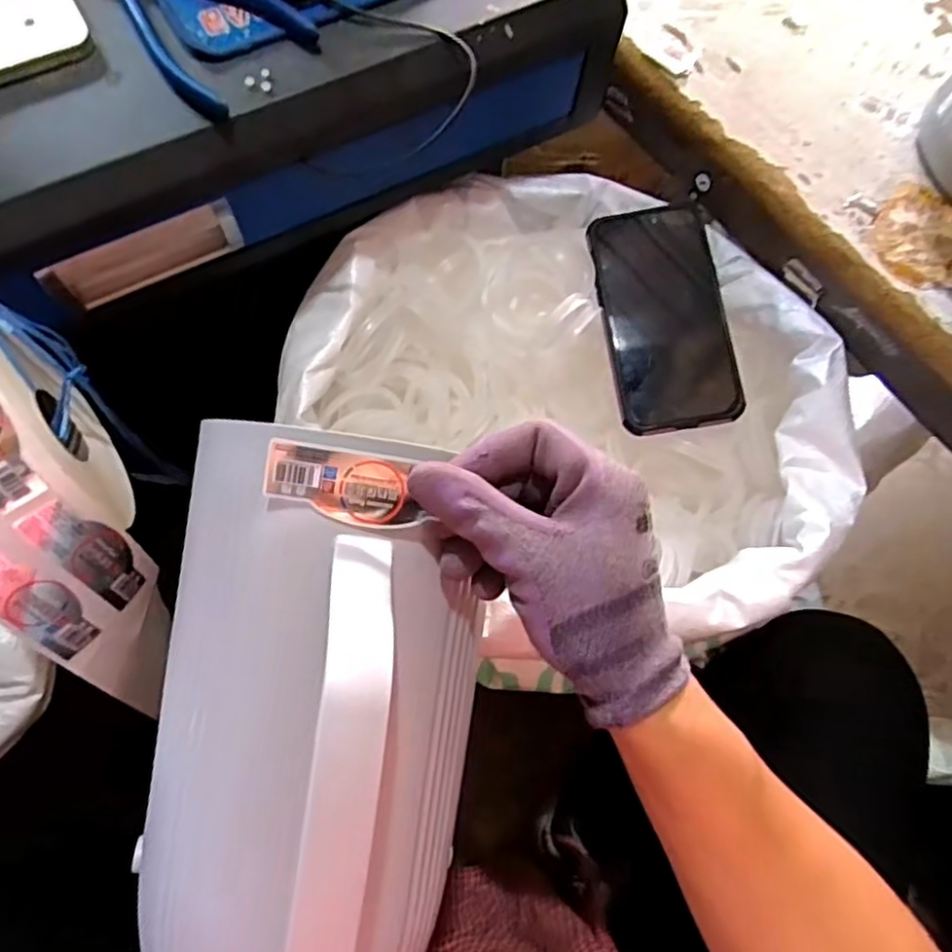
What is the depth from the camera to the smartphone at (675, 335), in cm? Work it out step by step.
Opposite edges: (644, 209), (687, 429)
True span across the view ≈ 15.9 cm
Span in the image = √((687 − 644)² + (429 − 209)²) = 224 px
Focal length ≈ 670 px
Depth = focal length × true span ÷ span in the image = 670 × 15.9 ÷ 224 = 47.6 cm
